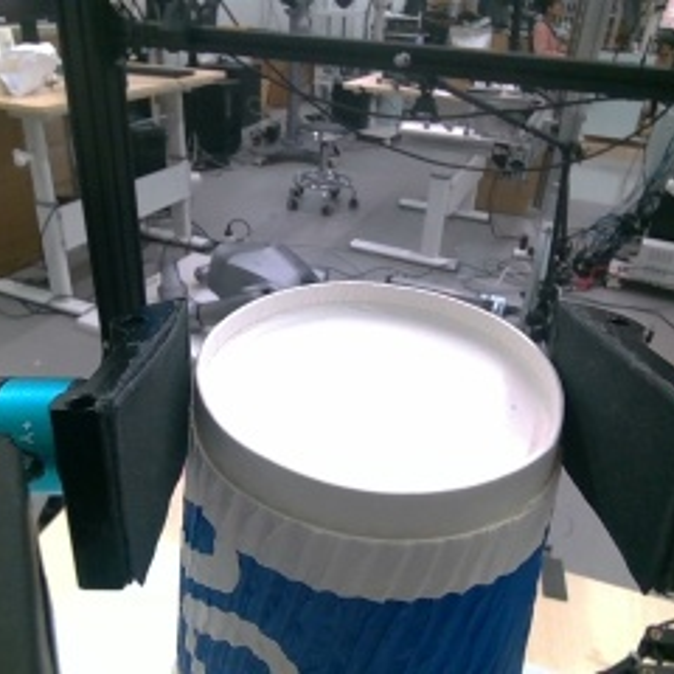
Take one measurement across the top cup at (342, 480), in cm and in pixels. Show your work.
Real size ≈ 5.2 cm
Edges: (186, 472), (554, 491)
Apparent size = √((554 - 186)² + (491 - 472)²) = 368 px
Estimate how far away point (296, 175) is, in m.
3.809
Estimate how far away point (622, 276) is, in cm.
260.3
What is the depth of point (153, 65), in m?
2.538
